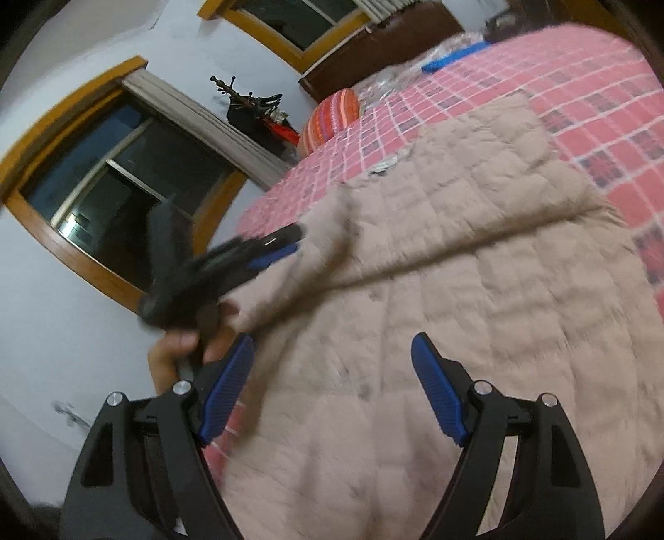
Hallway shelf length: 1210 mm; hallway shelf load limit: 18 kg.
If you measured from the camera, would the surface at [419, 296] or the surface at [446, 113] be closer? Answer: The surface at [419, 296].
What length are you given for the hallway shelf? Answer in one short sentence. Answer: The hallway shelf is 1210 mm long.
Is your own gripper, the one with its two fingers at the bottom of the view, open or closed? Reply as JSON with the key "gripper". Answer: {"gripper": "open"}
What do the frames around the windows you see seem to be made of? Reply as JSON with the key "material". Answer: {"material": "wood"}
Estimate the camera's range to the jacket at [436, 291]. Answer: 8 in.
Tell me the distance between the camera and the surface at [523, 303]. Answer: 5 in.
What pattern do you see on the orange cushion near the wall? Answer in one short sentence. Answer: The orange cushion has a striped pattern.
